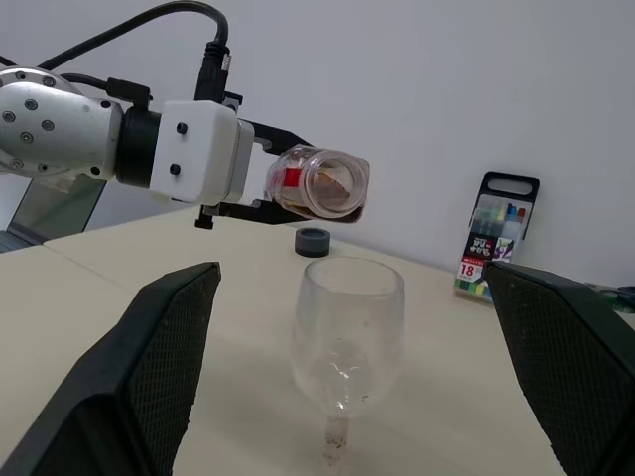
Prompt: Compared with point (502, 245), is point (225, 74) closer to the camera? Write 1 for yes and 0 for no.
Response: 1

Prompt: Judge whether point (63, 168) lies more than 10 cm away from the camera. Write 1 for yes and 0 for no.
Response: 1

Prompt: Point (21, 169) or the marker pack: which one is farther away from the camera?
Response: marker pack

